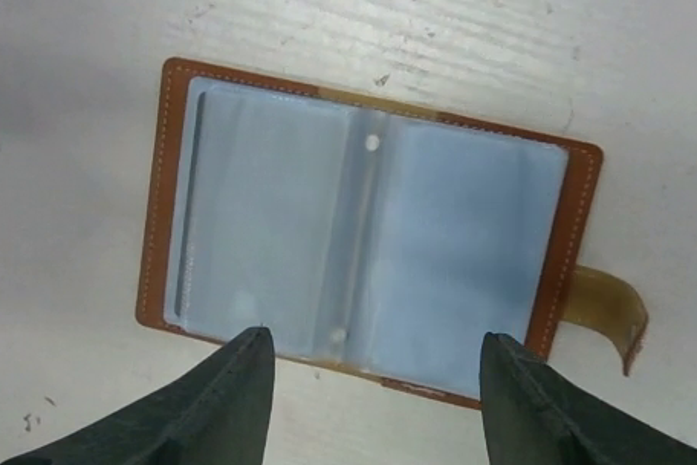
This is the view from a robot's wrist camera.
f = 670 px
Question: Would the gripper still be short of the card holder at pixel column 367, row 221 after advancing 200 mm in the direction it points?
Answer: No

